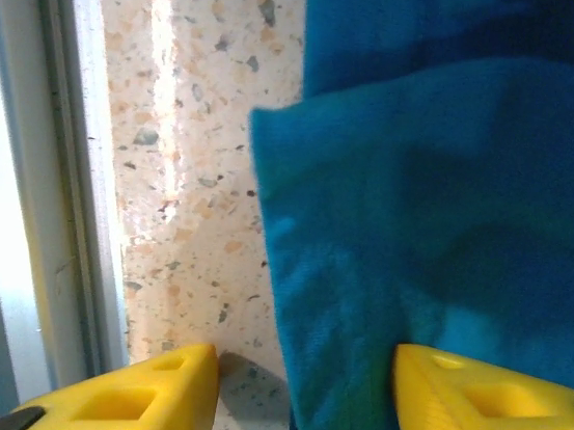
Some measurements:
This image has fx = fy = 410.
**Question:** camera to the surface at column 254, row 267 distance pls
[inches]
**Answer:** 3.4 inches.

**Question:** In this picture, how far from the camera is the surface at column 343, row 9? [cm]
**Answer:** 6.8 centimeters.

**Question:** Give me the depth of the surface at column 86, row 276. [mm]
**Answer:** 102 millimeters.

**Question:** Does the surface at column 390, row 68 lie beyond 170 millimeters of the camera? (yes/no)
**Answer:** No.

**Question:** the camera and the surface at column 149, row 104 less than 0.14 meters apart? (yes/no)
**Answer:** Yes.

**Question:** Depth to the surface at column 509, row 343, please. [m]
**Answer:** 0.083 meters.

